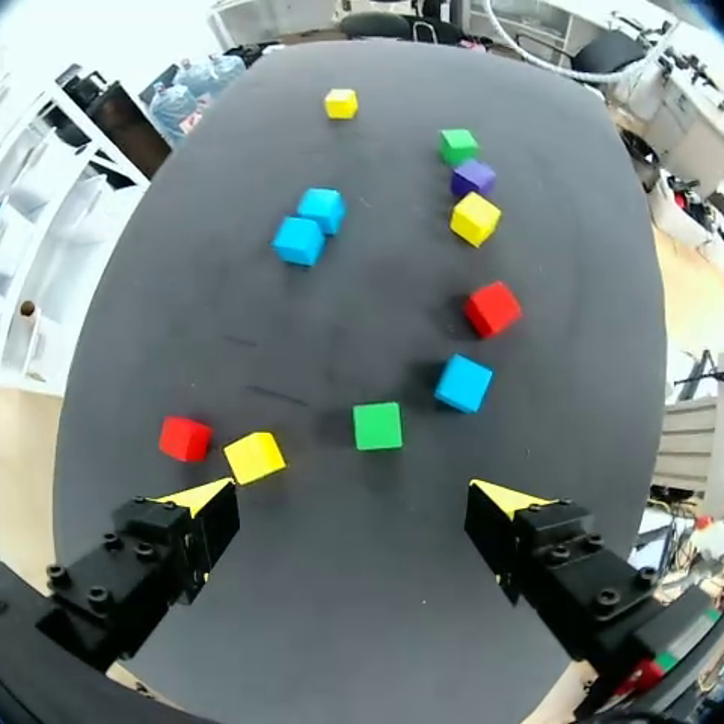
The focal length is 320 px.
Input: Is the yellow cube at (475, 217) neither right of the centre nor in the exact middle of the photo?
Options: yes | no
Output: no
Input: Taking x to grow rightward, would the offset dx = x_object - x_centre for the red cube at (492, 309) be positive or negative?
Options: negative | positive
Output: positive
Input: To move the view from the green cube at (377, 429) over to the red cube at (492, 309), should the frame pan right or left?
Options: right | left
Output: right
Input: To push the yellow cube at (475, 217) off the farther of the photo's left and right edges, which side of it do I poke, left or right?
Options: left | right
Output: right
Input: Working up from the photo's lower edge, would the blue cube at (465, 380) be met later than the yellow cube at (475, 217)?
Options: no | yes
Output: no
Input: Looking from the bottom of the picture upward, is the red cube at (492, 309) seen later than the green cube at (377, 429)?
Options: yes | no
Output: yes
